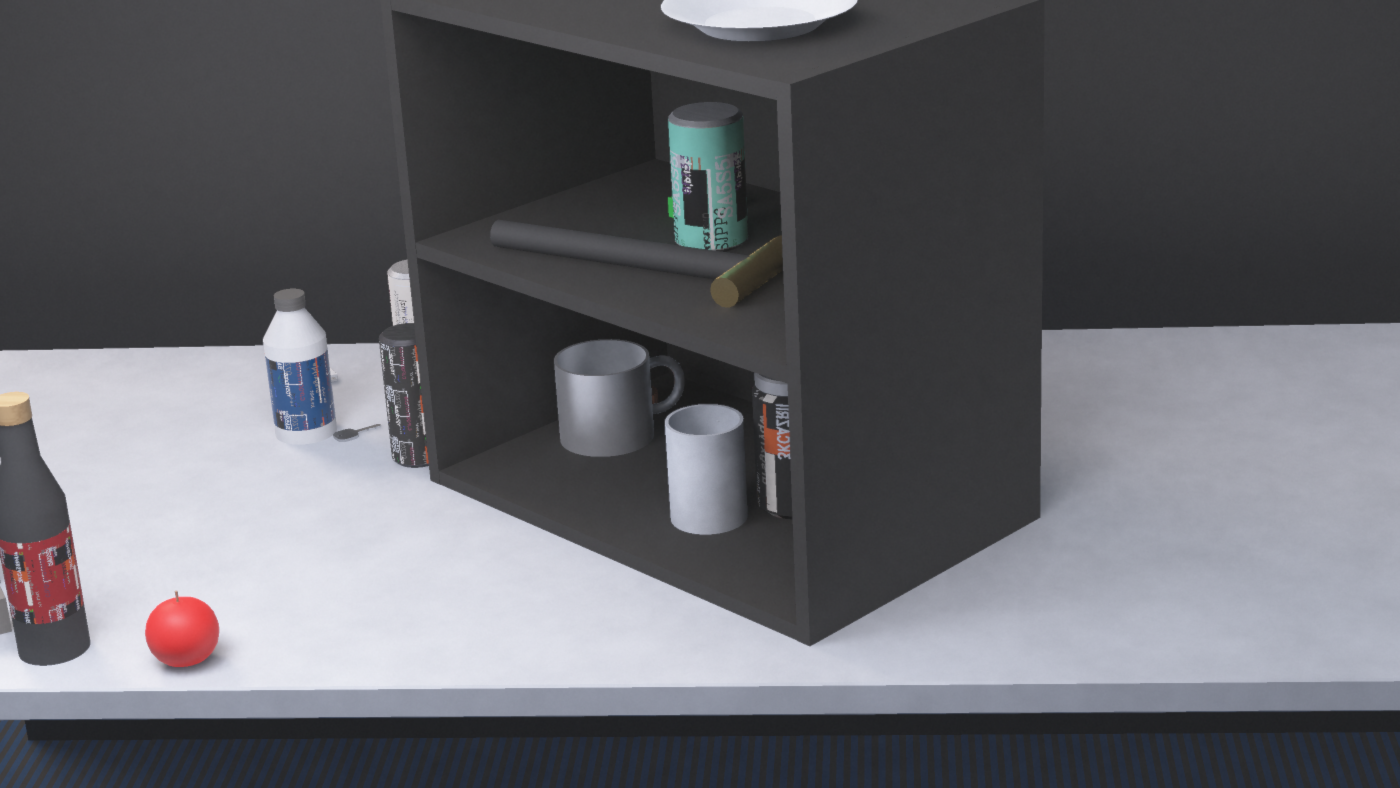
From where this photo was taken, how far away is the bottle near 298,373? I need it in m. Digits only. 2.36
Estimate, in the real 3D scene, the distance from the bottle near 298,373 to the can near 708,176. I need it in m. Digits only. 0.51
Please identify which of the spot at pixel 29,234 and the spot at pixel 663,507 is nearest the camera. spot at pixel 663,507
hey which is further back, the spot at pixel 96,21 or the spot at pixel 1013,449 spot at pixel 96,21
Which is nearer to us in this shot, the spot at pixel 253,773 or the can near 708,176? can near 708,176
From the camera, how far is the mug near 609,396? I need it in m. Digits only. 2.27
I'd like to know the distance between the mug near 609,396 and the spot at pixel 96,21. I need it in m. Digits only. 0.86
